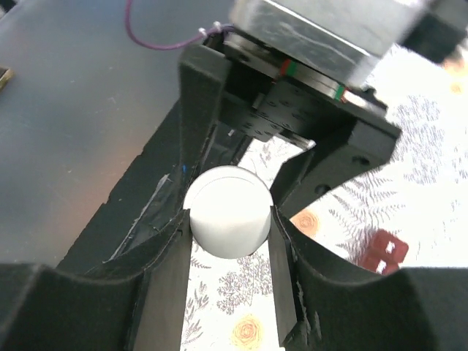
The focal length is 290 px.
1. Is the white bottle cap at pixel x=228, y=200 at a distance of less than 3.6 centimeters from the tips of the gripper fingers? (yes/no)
Yes.
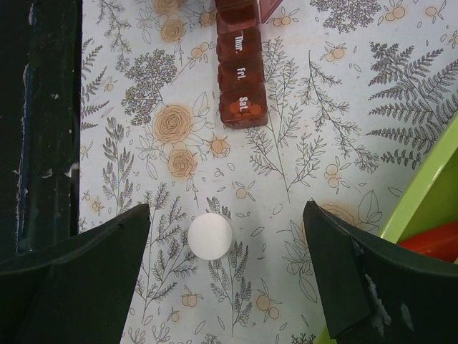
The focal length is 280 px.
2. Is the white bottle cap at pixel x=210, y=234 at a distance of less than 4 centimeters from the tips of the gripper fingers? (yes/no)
No.
